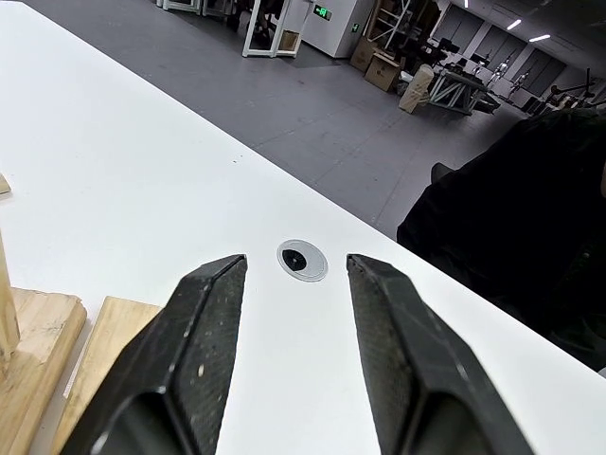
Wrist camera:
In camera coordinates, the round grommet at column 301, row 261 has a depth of 31 centimeters.
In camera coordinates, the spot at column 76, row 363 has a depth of 17 centimeters.
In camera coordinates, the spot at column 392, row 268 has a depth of 8 centimeters.
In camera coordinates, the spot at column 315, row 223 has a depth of 36 centimeters.
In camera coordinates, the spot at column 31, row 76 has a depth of 36 centimeters.
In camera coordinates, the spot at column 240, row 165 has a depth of 39 centimeters.
